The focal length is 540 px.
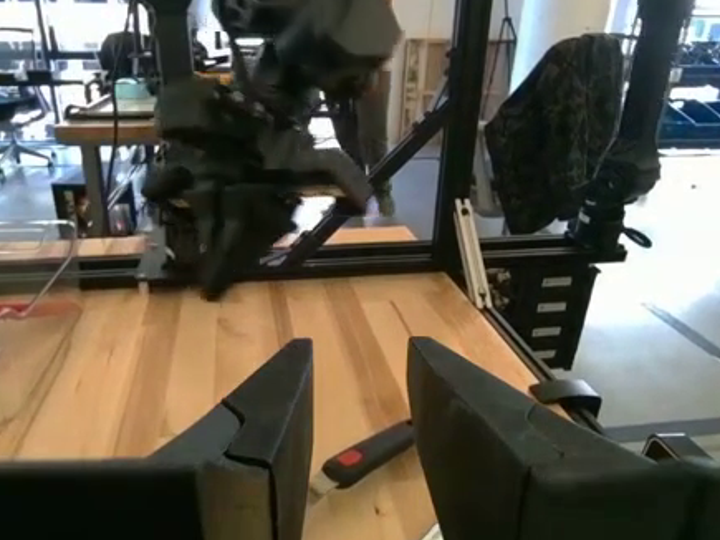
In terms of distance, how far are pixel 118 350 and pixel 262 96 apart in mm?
339

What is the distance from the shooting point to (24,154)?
388.0 cm

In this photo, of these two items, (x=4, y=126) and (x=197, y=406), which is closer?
(x=197, y=406)

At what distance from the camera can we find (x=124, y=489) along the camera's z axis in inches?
1.33

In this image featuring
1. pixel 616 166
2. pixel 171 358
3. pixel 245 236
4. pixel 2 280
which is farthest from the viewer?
pixel 616 166

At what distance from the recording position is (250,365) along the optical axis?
1.789ft

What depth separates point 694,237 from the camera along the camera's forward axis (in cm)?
353.6

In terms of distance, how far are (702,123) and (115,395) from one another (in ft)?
15.861

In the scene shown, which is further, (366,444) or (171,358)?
(171,358)

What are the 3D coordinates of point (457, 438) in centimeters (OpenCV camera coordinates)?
(1.4, 2.5, 8.0)

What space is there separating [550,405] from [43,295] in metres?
0.560

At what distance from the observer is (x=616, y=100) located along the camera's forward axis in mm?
2174

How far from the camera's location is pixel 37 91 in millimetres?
3600

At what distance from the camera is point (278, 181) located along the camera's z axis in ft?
1.174

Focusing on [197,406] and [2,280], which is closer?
[197,406]

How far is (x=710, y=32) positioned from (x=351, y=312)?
194.53 inches

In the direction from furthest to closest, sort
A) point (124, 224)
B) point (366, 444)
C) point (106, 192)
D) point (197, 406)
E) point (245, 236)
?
point (124, 224), point (106, 192), point (197, 406), point (366, 444), point (245, 236)

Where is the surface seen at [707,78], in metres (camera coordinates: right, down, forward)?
(2.626, -1.453, 4.255)

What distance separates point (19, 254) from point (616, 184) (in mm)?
848

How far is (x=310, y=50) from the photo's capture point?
34.3cm

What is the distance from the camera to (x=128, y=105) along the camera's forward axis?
2046 mm

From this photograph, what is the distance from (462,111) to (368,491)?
47.4 centimetres

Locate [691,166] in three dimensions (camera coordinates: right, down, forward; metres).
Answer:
(2.572, -0.809, 4.374)
